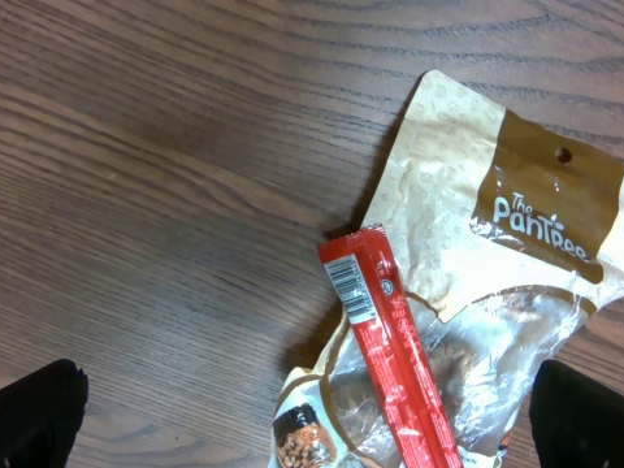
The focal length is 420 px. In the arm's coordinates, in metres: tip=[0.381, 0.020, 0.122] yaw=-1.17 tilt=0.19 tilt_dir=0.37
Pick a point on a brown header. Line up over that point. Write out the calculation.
Brown header: pixel (549, 193)
Where the gripper would land: (298, 236)
Offset right in the picture ~ 0.116 m
Offset up in the picture ~ 0.027 m
Picture right, in the arm's axes = (cos(yaw), sin(yaw)) = (cos(-1.17), sin(-1.17)) = (0.390, -0.921)
Picture up, in the arm's axes = (-sin(yaw), cos(yaw)) = (0.921, 0.390)
Move = offset right * picture right + offset up * picture up = 0.116 * (0.390, -0.921) + 0.027 * (0.921, 0.390) = (0.070, -0.096) m
New position = tip + move = (0.381, 0.020) + (0.070, -0.096) = (0.451, -0.076) m
Length of the move = sqrt(0.070**2 + (-0.096)**2) = 0.119 m
Lined up before moving (within 0.02 m)? 0.119 >= 0.02, so no
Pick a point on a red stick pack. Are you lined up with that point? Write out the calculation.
Red stick pack: pixel (358, 259)
Where the gripper would land: (298, 236)
Offset right in the picture ~ 0.029 m
Offset up in the picture ~ -0.006 m
Picture right, in the arm's axes = (cos(yaw), sin(yaw)) = (cos(-1.17), sin(-1.17)) = (0.390, -0.921)
Picture up, in the arm's axes = (-sin(yaw), cos(yaw)) = (0.921, 0.390)
Move = offset right * picture right + offset up * picture up = 0.029 * (0.390, -0.921) + (-0.006) * (0.921, 0.390) = (0.006, -0.029) m
New position = tip + move = (0.381, 0.020) + (0.006, -0.029) = (0.387, -0.009) m
Length of the move = sqrt(0.006**2 + (-0.029)**2) = 0.030 m
Lined up (within 0.02 m)? 0.030 >= 0.02, so no
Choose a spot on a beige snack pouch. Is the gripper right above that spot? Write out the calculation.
Beige snack pouch: pixel (531, 228)
Where the gripper would land: (298, 236)
Offset right in the picture ~ 0.106 m
Offset up in the picture ~ 0.012 m
Picture right, in the arm's axes = (cos(yaw), sin(yaw)) = (cos(-1.17), sin(-1.17)) = (0.390, -0.921)
Picture up, in the arm's axes = (-sin(yaw), cos(yaw)) = (0.921, 0.390)
Move = offset right * picture right + offset up * picture up = 0.106 * (0.390, -0.921) + 0.012 * (0.921, 0.390) = (0.052, -0.093) m
New position = tip + move = (0.381, 0.020) + (0.052, -0.093) = (0.433, -0.073) m
Length of the move = sqrt(0.052**2 + (-0.093)**2) = 0.107 m
Lined up (within 0.02 m)? 0.107 >= 0.02, so no
